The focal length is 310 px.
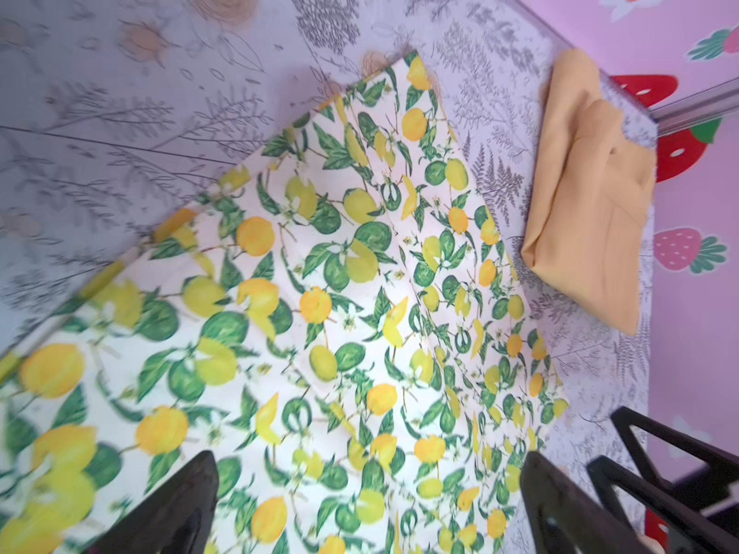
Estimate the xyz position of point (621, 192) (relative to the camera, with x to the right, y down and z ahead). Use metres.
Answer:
(0.298, -0.092, 0.366)

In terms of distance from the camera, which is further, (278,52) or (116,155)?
(278,52)

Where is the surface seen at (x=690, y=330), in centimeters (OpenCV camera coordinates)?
(49.0, 7.7, 46.4)

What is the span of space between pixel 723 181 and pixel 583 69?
0.330 meters

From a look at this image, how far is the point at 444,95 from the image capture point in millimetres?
261

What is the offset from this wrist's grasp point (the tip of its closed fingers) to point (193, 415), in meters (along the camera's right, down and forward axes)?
(-0.096, 0.016, 0.076)

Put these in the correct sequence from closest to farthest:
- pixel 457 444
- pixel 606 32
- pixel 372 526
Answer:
1. pixel 372 526
2. pixel 457 444
3. pixel 606 32

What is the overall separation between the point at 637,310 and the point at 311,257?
41.8 cm

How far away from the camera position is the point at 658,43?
38.5 cm

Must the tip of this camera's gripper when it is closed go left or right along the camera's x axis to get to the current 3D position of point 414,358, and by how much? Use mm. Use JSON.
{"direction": "right", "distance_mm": 36}

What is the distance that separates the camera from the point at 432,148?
0.833 feet

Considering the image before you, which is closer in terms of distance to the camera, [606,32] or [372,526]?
[372,526]

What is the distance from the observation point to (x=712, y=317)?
1.466 ft

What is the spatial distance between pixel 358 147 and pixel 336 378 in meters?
0.150

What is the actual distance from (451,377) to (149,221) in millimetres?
234

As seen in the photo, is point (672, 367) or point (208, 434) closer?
point (208, 434)

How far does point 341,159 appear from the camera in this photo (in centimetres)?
21.4

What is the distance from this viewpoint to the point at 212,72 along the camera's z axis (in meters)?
0.176

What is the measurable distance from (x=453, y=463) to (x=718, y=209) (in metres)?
0.536

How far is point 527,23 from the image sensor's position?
1.043 feet

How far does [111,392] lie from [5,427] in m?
0.037

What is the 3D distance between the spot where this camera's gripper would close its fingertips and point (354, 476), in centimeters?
14.5

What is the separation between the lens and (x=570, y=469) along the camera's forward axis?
35.4 centimetres

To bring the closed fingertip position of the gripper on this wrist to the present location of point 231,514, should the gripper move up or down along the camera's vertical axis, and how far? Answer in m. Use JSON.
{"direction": "down", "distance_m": 0.074}

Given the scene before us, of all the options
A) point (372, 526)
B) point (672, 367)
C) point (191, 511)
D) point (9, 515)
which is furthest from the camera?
point (672, 367)

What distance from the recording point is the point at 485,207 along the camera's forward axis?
285mm

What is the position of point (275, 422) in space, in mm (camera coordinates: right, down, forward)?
(-58, 84, 189)
